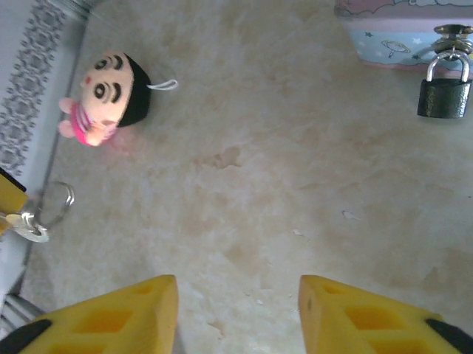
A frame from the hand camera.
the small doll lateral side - left
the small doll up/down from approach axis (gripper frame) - up by 1.1 centimeters
